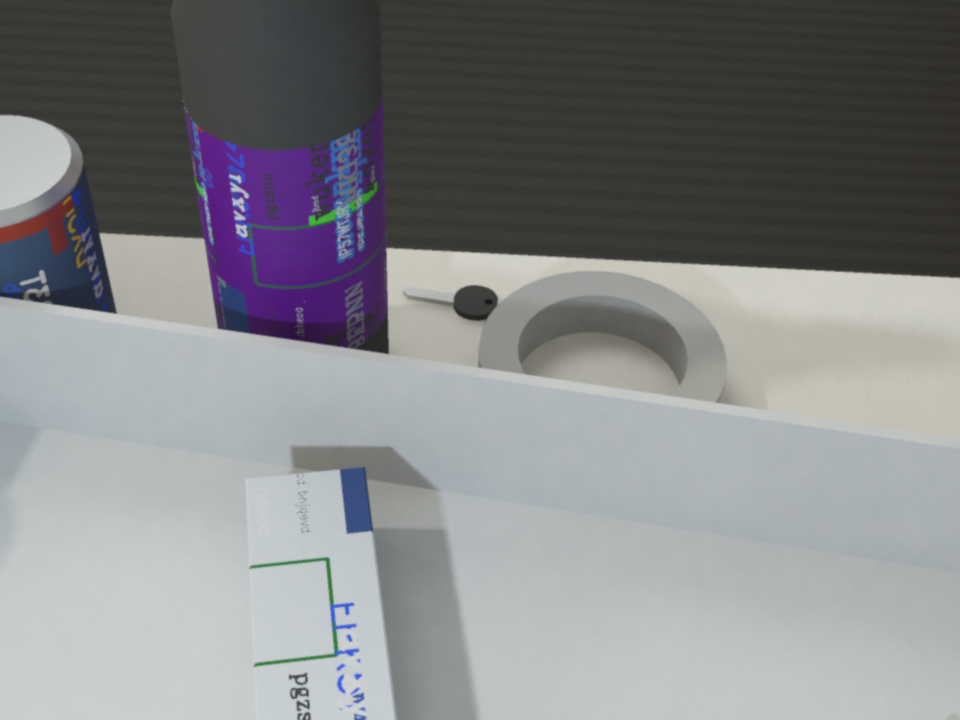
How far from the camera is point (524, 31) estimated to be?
8.006 ft

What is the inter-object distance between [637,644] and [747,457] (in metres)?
0.084

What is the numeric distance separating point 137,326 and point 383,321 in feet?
0.361

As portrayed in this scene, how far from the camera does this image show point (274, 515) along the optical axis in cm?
51.2

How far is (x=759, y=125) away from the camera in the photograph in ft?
7.397

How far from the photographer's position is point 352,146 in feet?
1.668

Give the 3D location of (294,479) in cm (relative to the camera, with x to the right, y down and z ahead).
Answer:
(-7.2, 4.6, 52.5)

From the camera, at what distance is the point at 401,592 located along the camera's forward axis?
0.536 meters

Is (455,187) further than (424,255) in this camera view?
Yes

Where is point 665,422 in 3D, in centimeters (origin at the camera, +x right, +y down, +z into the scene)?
(7.1, 2.4, 52.0)

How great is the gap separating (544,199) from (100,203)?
0.677 meters

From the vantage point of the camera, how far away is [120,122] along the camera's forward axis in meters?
2.209

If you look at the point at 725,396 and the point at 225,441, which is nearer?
the point at 225,441

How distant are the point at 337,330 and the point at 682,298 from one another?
168 mm

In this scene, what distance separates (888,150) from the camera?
2.215 meters

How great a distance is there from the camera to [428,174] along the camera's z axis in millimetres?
2134

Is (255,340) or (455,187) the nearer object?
(255,340)

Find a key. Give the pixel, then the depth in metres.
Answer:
(461,301), 0.656 metres
